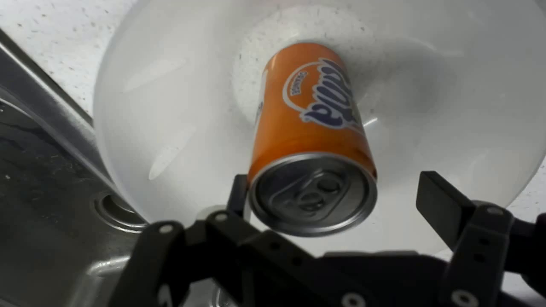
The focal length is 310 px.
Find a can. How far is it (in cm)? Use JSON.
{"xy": [312, 172], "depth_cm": 12.5}
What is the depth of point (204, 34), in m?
0.187
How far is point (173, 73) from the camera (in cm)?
18.2
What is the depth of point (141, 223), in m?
0.573
